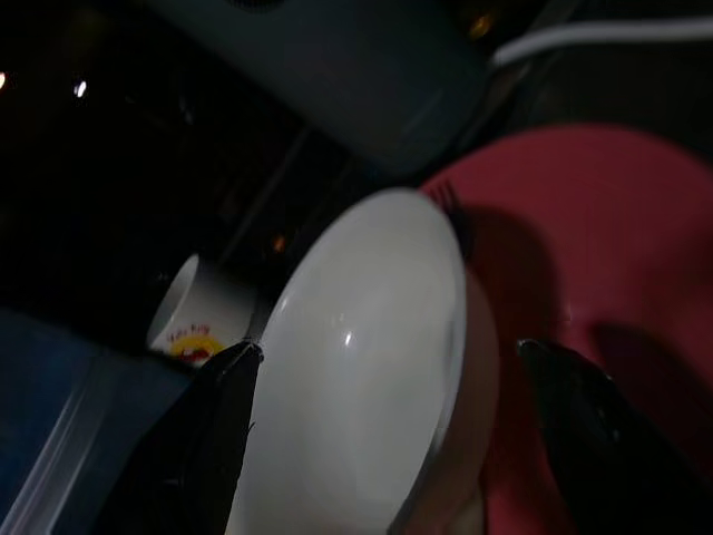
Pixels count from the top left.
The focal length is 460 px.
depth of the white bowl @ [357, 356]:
22 cm.
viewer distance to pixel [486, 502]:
14 cm.
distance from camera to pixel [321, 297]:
23 cm.
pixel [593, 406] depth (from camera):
8 cm.
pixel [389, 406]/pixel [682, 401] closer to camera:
Pixel [682, 401].
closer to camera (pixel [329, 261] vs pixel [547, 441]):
Pixel [547, 441].
